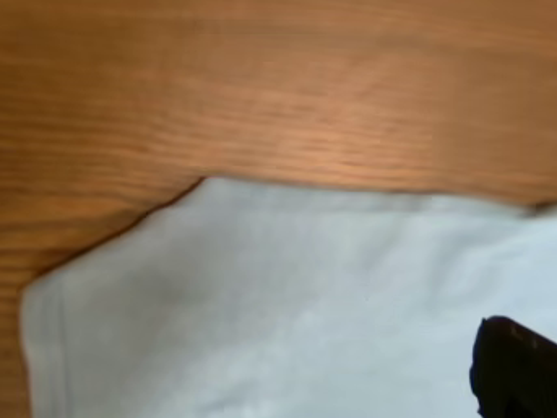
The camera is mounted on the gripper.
the fabric @ (273, 316) from gripper fingertips (inches) = 5
